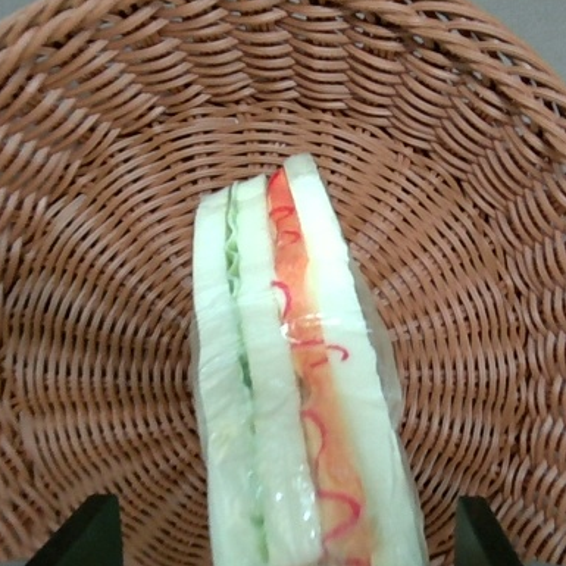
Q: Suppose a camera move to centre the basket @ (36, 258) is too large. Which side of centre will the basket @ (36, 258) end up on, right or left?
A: right
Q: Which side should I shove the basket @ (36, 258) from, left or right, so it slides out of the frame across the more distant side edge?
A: left
